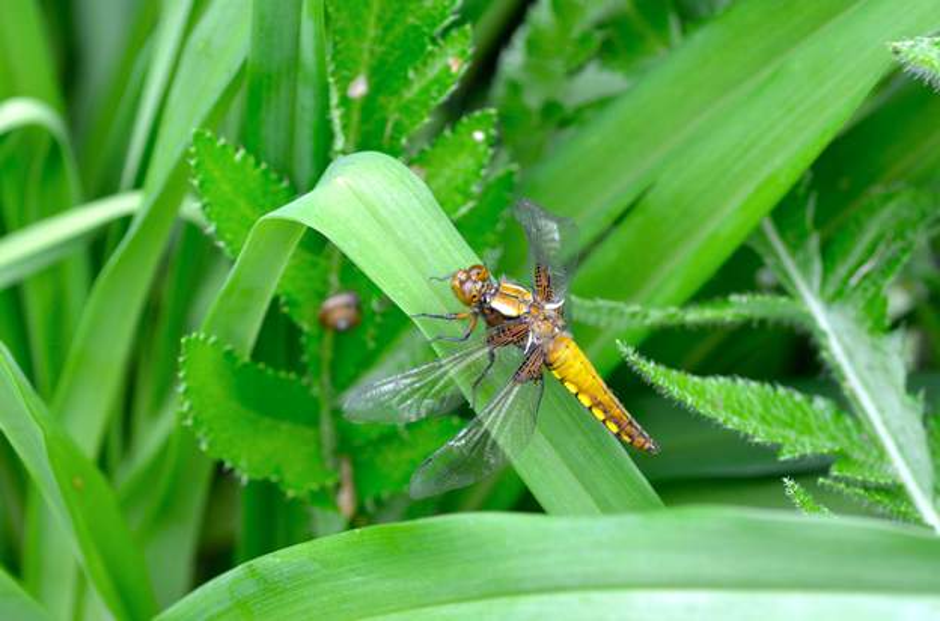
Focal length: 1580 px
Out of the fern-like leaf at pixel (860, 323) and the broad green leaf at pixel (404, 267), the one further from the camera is the fern-like leaf.
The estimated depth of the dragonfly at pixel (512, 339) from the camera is 28.5 cm.
